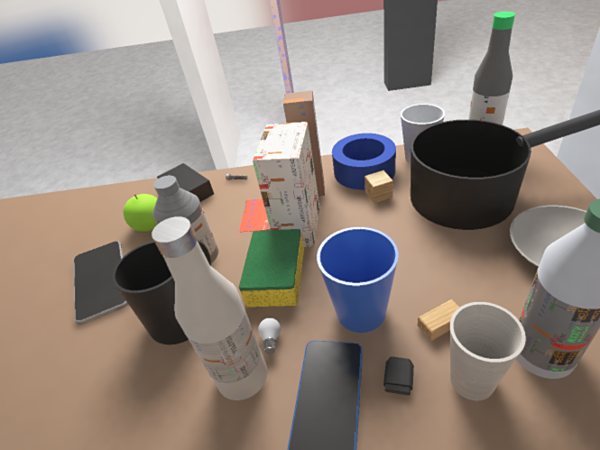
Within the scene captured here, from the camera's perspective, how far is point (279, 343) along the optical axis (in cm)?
49.6

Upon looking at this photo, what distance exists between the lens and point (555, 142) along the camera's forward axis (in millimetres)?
2167

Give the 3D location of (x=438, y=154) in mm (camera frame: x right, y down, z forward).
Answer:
(241, -122, 692)

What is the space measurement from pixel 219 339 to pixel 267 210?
0.796ft

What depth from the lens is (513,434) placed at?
0.377 meters

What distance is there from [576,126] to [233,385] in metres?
0.595

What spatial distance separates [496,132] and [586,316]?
0.381 m

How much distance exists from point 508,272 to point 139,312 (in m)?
0.471

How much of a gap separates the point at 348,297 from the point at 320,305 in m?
0.106

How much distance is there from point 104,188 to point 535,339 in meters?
0.790

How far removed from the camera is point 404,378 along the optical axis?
0.423m

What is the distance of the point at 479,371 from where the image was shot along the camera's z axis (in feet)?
1.173

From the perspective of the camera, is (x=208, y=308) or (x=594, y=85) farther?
(x=594, y=85)

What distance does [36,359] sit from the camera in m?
0.534

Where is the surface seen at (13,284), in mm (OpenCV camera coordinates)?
(-448, 94, 652)

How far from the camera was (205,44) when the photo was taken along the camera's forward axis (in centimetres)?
212.1

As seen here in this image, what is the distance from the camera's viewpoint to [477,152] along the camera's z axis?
2.223 ft

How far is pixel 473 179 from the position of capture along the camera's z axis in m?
0.534

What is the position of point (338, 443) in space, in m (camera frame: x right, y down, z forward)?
(0.038, 0.216, 0.389)
